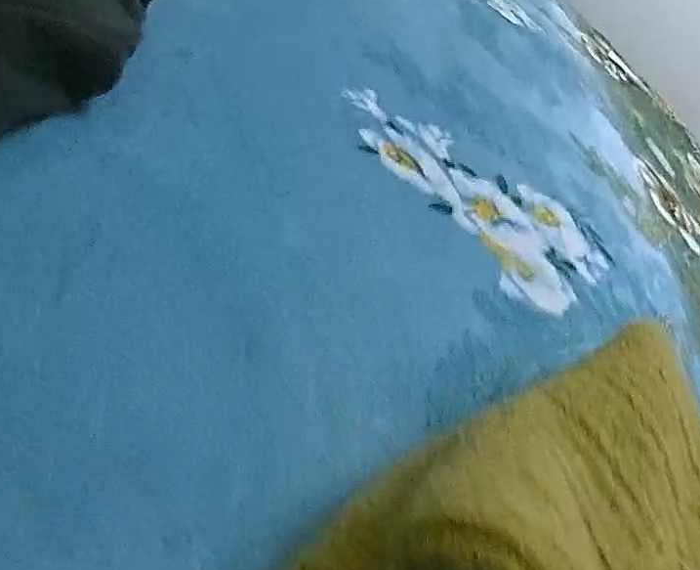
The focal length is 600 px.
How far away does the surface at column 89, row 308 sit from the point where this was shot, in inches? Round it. The camera is 7in from the surface at column 89, row 308.
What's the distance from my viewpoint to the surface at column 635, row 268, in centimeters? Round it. It's 47cm away.
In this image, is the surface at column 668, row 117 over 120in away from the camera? nope
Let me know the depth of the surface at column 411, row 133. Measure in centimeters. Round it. Depth: 36cm.
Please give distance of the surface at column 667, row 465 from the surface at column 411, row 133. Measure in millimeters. Somewhere around 245mm.
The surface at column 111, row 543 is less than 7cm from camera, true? nope
